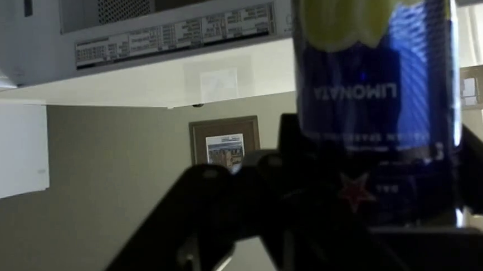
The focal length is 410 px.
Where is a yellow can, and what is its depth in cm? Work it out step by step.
Pixel: (374, 20)
Edges: (295, 60), (456, 55)
Apparent span = √((456 − 295)² + (60 − 55)²) = 161 px
Real span ≈ 5.2 cm
Distance from the camera = focal length × real span / apparent span = 410 × 5.2 / 161 = 13.2 cm
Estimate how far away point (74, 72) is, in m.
0.323
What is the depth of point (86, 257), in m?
2.461
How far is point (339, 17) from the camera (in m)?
0.127
